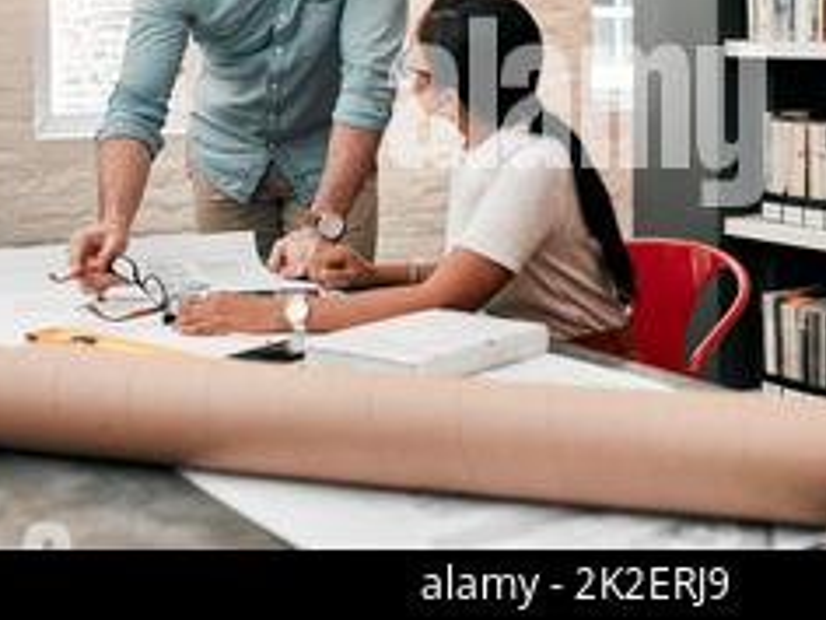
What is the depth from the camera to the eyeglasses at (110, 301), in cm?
216.1
